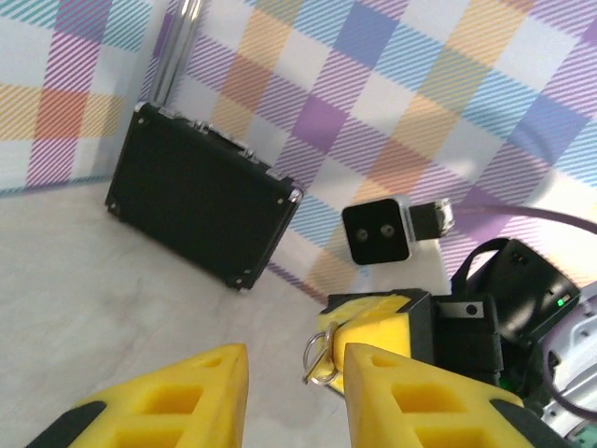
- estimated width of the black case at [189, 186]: 29.4 cm
